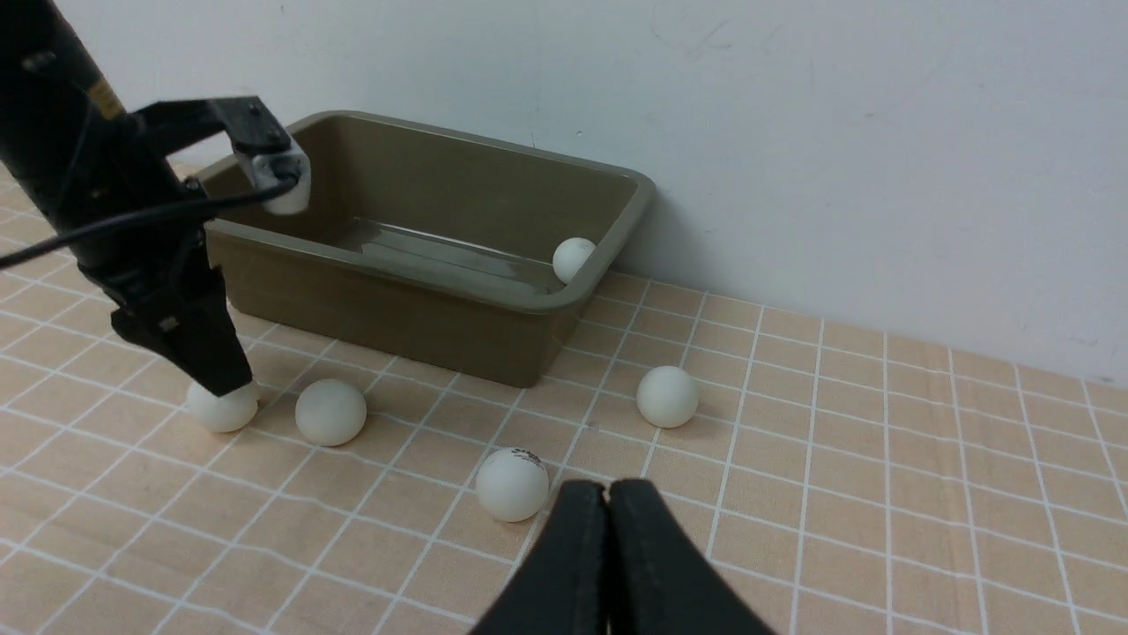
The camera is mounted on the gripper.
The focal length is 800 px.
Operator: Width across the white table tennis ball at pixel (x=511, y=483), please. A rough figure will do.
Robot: Around 0.04m.
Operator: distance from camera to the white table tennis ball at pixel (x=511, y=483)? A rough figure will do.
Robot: Around 0.43m.
